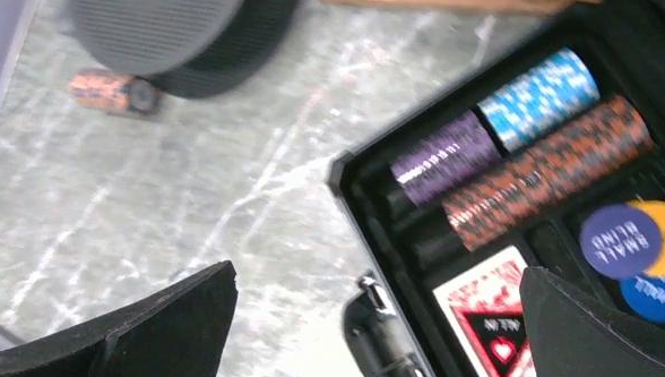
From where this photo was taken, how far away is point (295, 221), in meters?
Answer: 0.421 meters
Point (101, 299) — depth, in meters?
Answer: 0.502 meters
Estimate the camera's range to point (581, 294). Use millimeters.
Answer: 108 millimeters
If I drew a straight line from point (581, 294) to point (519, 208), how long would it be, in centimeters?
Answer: 20.6 centimeters
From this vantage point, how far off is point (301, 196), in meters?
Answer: 0.422 meters
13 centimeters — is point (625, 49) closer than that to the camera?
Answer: no
